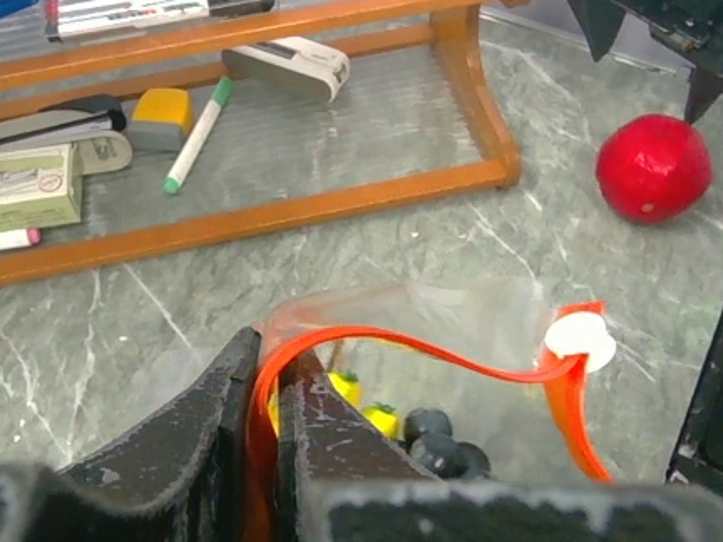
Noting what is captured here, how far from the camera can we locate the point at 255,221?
1.711 ft

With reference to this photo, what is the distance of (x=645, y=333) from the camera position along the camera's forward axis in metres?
0.499

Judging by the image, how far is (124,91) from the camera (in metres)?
0.587

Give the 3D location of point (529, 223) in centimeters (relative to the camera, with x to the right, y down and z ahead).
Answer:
(12.4, -3.6, 54.9)

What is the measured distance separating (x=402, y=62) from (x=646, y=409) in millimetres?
351

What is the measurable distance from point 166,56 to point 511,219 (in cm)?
27.7

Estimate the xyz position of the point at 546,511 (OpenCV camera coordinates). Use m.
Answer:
(0.009, 0.011, 0.035)

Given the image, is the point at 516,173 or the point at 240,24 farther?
the point at 516,173

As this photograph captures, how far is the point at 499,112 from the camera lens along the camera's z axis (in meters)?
0.557

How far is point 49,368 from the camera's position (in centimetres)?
48.0

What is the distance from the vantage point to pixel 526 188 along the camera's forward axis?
0.568 metres

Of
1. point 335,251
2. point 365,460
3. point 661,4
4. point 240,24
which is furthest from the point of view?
point 335,251

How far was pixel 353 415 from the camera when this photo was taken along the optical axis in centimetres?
9.7

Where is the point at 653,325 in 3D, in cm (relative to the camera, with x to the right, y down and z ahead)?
(19.5, 3.6, 50.3)

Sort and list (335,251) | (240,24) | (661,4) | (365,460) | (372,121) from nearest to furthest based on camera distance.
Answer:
(365,460) < (240,24) < (661,4) < (335,251) < (372,121)

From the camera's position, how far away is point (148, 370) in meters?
0.480

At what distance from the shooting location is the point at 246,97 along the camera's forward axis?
61.1 centimetres

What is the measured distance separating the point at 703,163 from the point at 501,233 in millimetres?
141

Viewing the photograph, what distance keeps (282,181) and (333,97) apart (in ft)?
0.265

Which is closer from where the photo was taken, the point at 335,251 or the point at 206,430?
the point at 206,430

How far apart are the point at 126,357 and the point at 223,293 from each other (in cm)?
8.1

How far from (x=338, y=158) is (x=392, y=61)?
12.1cm

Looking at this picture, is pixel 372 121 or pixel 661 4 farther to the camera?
pixel 372 121
